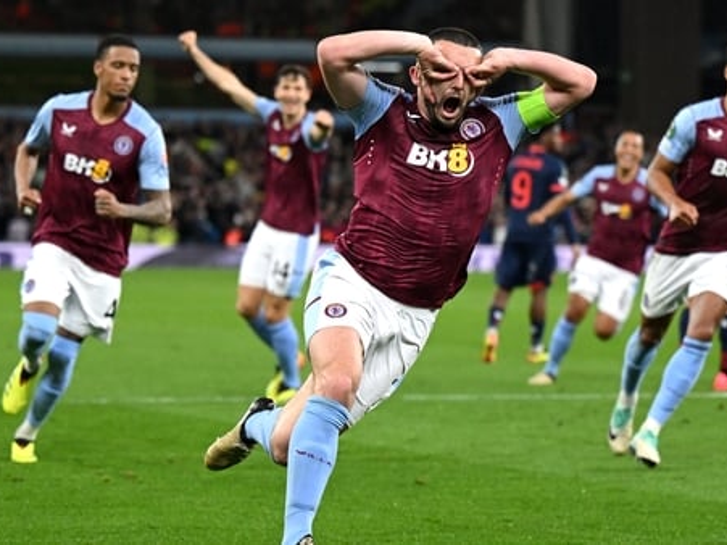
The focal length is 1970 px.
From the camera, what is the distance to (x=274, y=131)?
1693 centimetres

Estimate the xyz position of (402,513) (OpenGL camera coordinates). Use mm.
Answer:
(199, -1238, -10107)

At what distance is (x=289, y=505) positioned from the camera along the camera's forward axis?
7.88 meters

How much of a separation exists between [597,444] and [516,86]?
39781 mm

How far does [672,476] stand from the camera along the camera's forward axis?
11578 millimetres

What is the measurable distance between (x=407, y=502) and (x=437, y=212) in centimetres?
250

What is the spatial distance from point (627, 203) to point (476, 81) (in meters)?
11.0

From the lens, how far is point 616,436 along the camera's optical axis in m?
12.6

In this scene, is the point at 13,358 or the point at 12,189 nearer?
the point at 13,358

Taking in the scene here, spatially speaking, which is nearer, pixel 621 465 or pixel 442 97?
pixel 442 97

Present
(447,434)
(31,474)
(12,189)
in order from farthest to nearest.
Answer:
(12,189) → (447,434) → (31,474)

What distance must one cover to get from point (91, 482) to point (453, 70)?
412cm

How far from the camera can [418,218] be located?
27.8 feet

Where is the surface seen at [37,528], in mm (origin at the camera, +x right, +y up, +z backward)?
(-1580, -1240, -9594)

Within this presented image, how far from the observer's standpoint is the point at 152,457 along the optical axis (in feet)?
40.7

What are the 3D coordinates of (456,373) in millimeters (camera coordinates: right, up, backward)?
(907, -977, -19078)

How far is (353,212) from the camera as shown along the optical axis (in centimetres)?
865

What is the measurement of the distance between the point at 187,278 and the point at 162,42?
1395 cm

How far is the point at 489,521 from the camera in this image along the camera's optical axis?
9855mm

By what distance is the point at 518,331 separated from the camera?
1004 inches

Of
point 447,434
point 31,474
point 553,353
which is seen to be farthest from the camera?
point 553,353

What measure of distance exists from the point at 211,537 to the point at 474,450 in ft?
12.4
